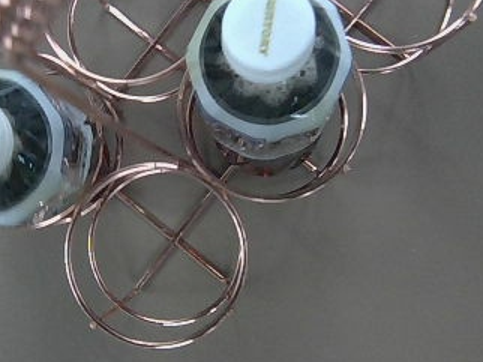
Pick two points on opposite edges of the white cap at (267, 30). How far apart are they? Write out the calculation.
Physical size ≈ 3.1 cm
Endpoints: (222, 30), (315, 30)
Size in pixels = 315 - 222 = 93 px
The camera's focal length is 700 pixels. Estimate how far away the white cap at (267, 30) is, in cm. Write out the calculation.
Distance from the camera = focal length * physical size / size in pixels = 700 * 3.1 / 93 = 23.3 cm
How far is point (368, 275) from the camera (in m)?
0.413
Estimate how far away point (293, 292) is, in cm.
41.8
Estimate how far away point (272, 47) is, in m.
0.235
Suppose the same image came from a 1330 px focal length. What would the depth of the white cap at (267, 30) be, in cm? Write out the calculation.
Distance from the camera = focal length * physical size / size in pixels = 1330 * 3.1 / 93 = 44.3 cm
